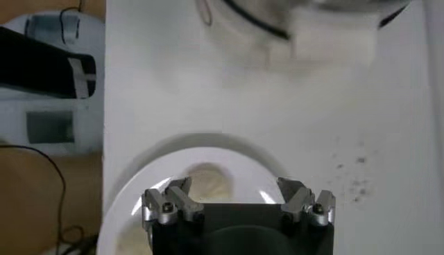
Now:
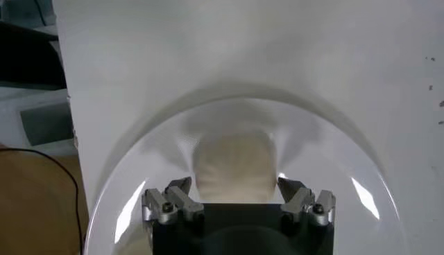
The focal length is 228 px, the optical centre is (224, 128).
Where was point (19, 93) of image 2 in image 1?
[29, 96]
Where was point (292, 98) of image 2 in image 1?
[249, 149]
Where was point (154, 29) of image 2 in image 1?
[169, 92]
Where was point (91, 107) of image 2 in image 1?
[118, 136]
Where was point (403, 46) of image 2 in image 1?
[320, 126]
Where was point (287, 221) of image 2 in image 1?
on the gripper
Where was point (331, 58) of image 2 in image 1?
[277, 127]
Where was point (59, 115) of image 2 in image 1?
[61, 121]
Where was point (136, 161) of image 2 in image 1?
[145, 176]
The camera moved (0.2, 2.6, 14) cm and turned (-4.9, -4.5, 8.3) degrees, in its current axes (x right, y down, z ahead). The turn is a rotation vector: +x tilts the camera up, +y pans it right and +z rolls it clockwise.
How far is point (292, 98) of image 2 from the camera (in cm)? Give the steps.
In image 1: (249, 149)
Lens distortion: small
With the camera's turn undone = (249, 149) rotated by (4.9, 4.5, -8.3) degrees = (269, 124)
Shift in y = 124 − 98 = 26 px
Pixels from centre = 124 − 128 = -4 px
Depth = (focal length × move down − pixels from centre × move ahead) / shift = (228 × 2.6 − (-4) × 14) / 26 = (592.8 − (-56)) / 26 = 648.8 / 26 = 25.0 cm
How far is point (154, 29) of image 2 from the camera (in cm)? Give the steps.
In image 1: (169, 92)
Lens distortion: small
With the camera's turn undone = (169, 92) rotated by (4.9, 4.5, -8.3) degrees = (181, 80)
Shift in y = 80 − 29 = 51 px
Pixels from centre = 80 − 128 = -48 px
Depth = (focal length × move down − pixels from centre × move ahead) / shift = (228 × 2.6 − (-48) × 14) / 51 = (592.8 − (-672)) / 51 = 1264.8 / 51 = 24.8 cm
